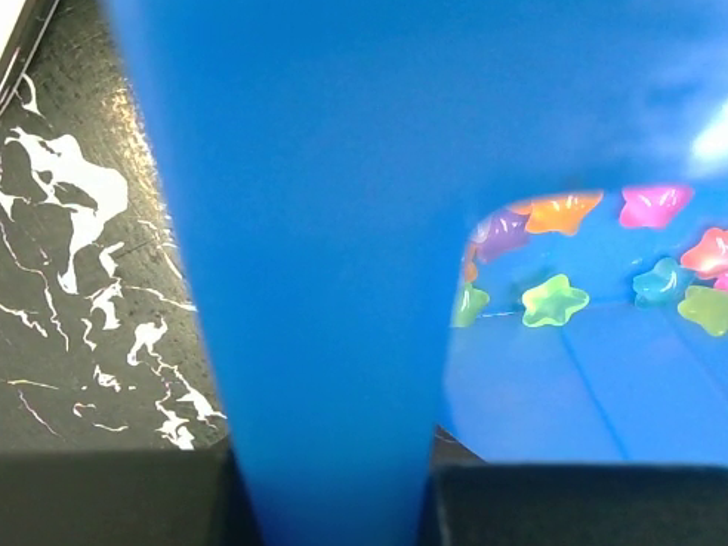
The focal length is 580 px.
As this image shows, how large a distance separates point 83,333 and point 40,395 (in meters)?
0.034

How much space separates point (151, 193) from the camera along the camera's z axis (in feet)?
0.651

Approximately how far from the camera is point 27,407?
22.3 centimetres

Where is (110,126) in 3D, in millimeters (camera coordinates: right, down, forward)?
(-82, -47, 186)

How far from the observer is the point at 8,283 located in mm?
200

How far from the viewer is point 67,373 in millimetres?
220

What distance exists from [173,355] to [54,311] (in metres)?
0.046

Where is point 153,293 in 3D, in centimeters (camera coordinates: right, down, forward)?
(-7.9, 0.8, 21.4)

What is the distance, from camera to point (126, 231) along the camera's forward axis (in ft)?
0.662

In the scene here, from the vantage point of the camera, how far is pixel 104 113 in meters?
0.184

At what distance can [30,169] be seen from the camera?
18.6 centimetres

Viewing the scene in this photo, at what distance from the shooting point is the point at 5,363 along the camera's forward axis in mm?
213

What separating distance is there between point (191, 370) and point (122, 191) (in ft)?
0.255

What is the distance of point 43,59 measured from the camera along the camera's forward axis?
0.174 meters

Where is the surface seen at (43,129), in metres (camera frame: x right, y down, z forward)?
(-0.102, -0.045, 0.182)
